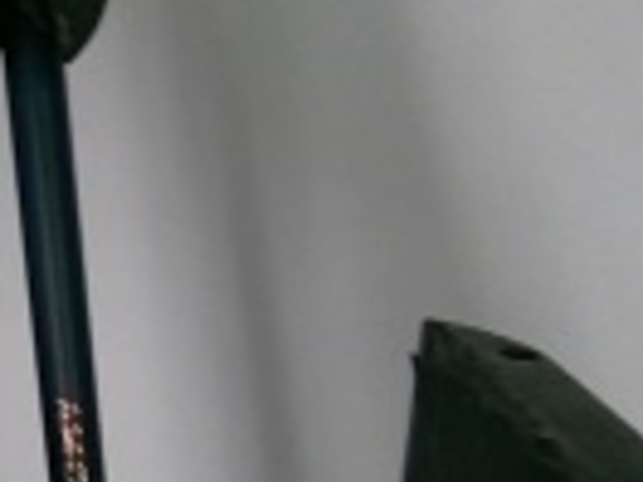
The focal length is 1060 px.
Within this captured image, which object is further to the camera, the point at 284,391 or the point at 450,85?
the point at 450,85

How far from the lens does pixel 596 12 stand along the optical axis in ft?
1.028

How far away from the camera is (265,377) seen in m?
0.250

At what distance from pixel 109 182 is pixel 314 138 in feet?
0.177

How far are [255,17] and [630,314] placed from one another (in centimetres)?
12.1

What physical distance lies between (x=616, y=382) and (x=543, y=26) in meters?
0.100

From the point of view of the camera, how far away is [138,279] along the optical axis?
0.254 meters

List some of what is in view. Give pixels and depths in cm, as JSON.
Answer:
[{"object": "pen", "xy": [65, 440], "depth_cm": 10.9}]

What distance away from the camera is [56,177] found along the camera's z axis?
12.8 cm

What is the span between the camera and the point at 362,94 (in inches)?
11.35

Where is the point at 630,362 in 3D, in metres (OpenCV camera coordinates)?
(0.070, 0.029, 0.270)

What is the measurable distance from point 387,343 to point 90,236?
76mm

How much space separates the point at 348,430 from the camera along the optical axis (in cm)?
24.8

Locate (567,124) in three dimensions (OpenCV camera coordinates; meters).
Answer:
(0.061, -0.029, 0.296)

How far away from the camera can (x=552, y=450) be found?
0.263 feet

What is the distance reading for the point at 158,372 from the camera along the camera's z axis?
245mm
